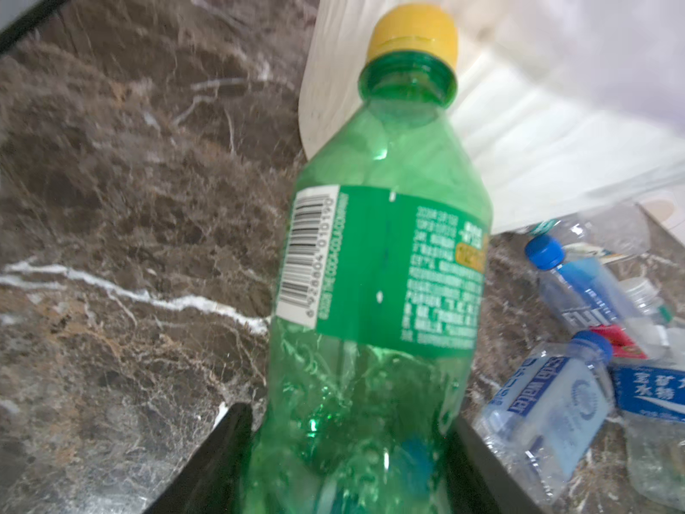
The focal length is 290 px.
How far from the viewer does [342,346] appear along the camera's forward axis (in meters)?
0.06

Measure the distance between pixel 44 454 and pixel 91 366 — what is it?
0.04 meters

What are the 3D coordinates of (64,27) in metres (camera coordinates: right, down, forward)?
(-0.196, -0.151, 0.201)

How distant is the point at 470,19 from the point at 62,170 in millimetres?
239

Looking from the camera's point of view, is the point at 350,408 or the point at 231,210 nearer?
the point at 350,408

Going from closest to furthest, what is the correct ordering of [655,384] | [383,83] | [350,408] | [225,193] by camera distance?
[350,408] < [383,83] < [225,193] < [655,384]

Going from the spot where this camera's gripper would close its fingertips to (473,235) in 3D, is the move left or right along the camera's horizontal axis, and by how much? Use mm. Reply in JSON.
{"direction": "right", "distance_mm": 32}

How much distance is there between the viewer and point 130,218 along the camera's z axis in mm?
191

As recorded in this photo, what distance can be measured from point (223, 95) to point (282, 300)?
22.4 cm

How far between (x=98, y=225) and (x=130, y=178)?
0.117 ft

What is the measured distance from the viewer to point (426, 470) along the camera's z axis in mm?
64

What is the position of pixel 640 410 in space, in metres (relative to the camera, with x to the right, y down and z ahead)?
(0.309, 0.149, 0.299)

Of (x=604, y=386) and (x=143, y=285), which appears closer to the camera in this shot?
(x=143, y=285)

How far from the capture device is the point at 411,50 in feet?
0.27

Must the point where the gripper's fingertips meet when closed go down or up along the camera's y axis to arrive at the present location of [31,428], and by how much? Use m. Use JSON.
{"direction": "down", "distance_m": 0.035}

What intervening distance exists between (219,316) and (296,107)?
0.18 metres

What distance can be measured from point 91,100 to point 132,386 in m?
0.18

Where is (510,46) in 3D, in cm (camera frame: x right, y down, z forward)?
(5.4, -6.3, 9.2)

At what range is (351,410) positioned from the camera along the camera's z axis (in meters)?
0.06

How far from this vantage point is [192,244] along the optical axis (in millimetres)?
202

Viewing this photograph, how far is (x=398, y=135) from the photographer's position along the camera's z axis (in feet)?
0.24

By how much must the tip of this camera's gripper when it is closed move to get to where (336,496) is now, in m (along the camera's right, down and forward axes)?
(0.000, -0.004, -0.034)

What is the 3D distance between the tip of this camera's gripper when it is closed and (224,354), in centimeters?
12.8

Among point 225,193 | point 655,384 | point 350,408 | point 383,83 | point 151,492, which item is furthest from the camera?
point 655,384

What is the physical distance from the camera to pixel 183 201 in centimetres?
20.5

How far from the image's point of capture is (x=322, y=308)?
6.4 centimetres

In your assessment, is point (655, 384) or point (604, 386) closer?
point (604, 386)
